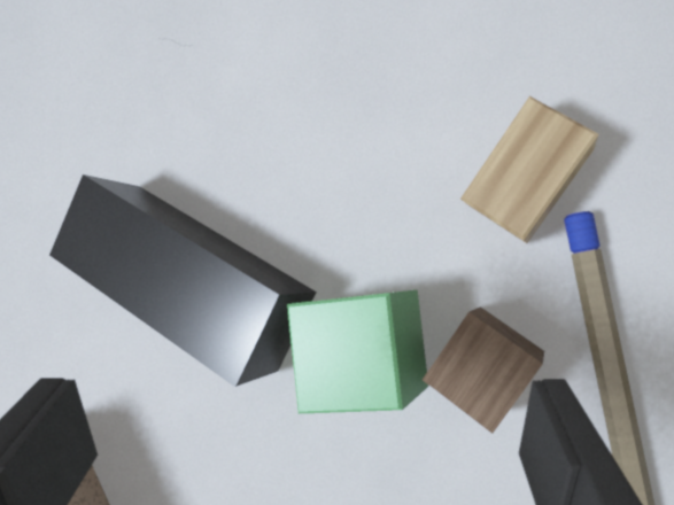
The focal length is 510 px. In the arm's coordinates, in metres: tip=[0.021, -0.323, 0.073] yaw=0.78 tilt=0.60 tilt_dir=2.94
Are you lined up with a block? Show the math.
Block: at (357, 352)
Where the gripper would land if lowered straight down: (430, 346)
Offset right in the picture ≈ -0.015 m
Offset up in the picture ≈ 0.002 m
Picture right, in the arm's axes = (cos(yaw), sin(yaw)) = (cos(0.78), sin(0.78)) = (0.711, 0.703)
Picture up, in the arm's axes = (-sin(yaw), cos(yaw)) = (-0.703, 0.711)
Move = offset right × picture right + offset up × picture up = -0.015 × (0.711, 0.703) + 0.002 × (-0.703, 0.711) = (-0.012, -0.009) m
Goal = tip + move = (0.021, -0.323) + (-0.012, -0.009) = (0.009, -0.332) m
Distance to move = √((-0.012)² + (-0.009)²) = 0.015 m
Lined up (within 0.02 m)? 0.015 < 0.02, so yes
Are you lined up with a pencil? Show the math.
Pencil: at (609, 356)
Where the gripper would land if lowered straight down: (430, 346)
Offset right in the picture ≈ 0.058 m
Offset up in the picture ≈ 0.002 m
Picture right, in the arm's axes = (cos(yaw), sin(yaw)) = (cos(0.78), sin(0.78)) = (0.711, 0.703)
Picture up, in the arm's axes = (-sin(yaw), cos(yaw)) = (-0.703, 0.711)
Move = offset right × picture right + offset up × picture up = 0.058 × (0.711, 0.703) + 0.002 × (-0.703, 0.711) = (0.040, 0.042) m
Goal = tip + move = (0.021, -0.323) + (0.040, 0.042) = (0.061, -0.281) m
Distance to move = √(0.040² + 0.042²) = 0.058 m
Lined up (within 0.02 m)? 0.058 ≥ 0.02, so no
